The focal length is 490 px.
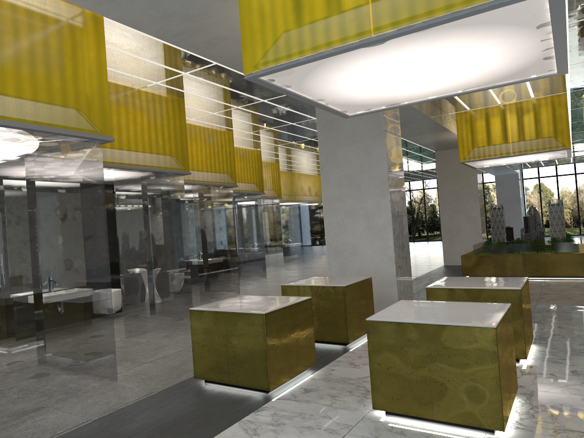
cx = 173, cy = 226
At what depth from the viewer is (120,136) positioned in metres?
11.1

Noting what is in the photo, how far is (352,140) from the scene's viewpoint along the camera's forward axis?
11733 mm

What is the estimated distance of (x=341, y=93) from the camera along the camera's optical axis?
22.9 ft

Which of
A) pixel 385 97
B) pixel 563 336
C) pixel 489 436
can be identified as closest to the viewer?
pixel 489 436

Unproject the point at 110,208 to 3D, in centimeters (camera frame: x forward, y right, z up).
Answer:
(1489, -194, 55)

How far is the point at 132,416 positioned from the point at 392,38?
5308 millimetres

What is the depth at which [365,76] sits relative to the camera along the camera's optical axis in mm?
6238

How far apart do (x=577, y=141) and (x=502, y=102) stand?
15333mm

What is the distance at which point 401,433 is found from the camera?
205 inches

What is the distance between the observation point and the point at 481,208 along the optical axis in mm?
22118

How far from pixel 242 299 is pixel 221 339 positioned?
45.4 inches

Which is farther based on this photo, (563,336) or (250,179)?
(250,179)

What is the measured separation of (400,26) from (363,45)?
1.29ft

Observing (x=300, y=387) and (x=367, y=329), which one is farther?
(x=300, y=387)

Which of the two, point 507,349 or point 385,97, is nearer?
point 507,349

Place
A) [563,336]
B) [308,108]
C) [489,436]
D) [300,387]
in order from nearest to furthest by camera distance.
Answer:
[489,436], [300,387], [563,336], [308,108]

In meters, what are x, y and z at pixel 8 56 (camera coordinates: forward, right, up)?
(6.51, -2.21, 2.28)

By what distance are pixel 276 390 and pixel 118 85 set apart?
24.7ft

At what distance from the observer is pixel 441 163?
22765 millimetres

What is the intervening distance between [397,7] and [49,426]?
6118 mm

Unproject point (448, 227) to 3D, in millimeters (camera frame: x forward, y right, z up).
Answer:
(22681, 12806, -40)

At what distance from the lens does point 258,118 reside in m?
16.0

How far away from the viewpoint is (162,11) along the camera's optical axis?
6.70 m
